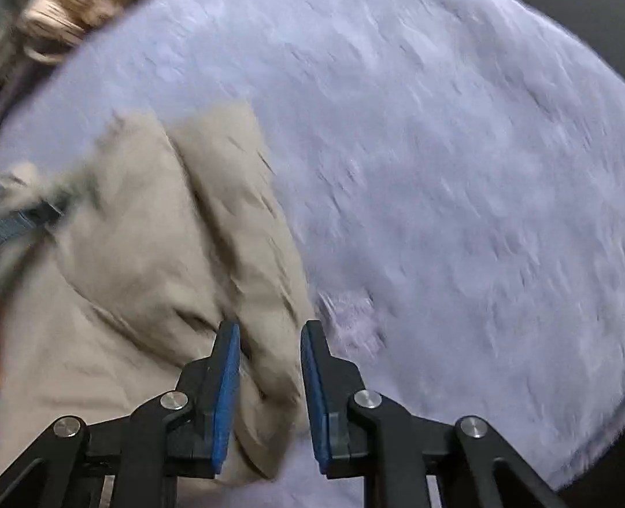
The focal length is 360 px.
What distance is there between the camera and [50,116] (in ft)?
1.46

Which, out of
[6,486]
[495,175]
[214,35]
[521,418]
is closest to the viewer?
[6,486]

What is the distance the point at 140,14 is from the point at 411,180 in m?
0.56

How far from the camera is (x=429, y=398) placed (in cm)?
18.8

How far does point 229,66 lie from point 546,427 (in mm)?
423

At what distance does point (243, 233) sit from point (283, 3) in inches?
13.35

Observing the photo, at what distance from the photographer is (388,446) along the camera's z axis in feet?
0.21

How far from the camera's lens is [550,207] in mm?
202

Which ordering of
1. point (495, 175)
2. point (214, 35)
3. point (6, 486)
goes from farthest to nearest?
point (214, 35)
point (495, 175)
point (6, 486)

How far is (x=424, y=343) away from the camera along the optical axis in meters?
0.20

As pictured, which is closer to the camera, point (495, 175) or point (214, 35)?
point (495, 175)

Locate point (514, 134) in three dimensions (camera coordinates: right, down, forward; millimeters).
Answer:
(153, -86, 225)

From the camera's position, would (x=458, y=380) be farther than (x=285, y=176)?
No

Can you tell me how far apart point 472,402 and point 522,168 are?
0.517 ft

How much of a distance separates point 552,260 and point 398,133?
14.4cm

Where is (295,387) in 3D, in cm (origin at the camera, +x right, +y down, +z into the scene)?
(-0.7, 6.0, 15.3)

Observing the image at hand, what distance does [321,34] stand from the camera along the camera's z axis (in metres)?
0.32

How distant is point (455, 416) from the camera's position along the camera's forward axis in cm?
18.0

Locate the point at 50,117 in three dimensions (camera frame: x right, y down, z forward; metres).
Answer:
(-0.428, -0.227, 0.442)

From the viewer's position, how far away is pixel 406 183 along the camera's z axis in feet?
0.78

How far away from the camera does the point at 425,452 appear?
68 millimetres

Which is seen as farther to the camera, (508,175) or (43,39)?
(43,39)

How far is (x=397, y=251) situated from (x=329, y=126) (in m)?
0.12
